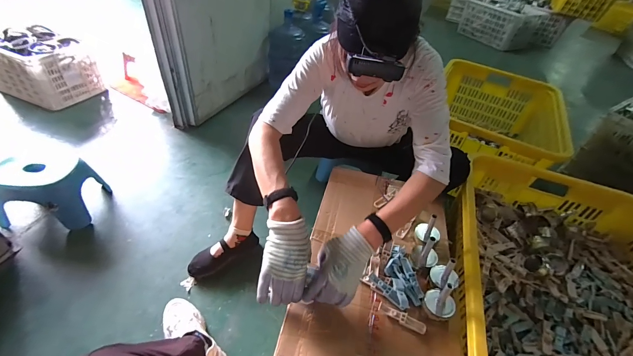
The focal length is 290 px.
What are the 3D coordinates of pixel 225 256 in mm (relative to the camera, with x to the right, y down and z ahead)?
(-294, 253, 937)

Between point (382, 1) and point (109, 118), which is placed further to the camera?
point (109, 118)

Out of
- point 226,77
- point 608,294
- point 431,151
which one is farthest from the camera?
point 226,77

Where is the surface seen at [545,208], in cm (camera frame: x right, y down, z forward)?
(79.3, 10.7, 100.2)

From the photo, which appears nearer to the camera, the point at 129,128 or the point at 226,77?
the point at 129,128

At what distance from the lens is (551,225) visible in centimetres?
97.6

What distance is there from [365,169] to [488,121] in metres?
1.046

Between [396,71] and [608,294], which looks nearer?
[396,71]

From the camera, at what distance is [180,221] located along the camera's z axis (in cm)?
104.8

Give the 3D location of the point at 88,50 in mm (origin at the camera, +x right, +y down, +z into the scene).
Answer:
(-1101, -619, 1400)

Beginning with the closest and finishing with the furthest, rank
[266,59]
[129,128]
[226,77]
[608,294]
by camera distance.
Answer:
[608,294]
[129,128]
[226,77]
[266,59]

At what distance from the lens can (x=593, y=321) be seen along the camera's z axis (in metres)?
0.827

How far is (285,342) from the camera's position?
0.541 m

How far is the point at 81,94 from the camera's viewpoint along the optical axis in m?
1.398

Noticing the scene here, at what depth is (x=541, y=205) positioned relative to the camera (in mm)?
1011

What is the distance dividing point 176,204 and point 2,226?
48.0 cm

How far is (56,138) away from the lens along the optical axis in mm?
1236

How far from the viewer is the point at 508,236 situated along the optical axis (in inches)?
36.86

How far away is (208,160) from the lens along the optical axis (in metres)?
1.302

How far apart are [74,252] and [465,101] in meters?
2.064

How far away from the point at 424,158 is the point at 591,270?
0.745 meters

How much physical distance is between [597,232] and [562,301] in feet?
1.253

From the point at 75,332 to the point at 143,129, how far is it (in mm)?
925
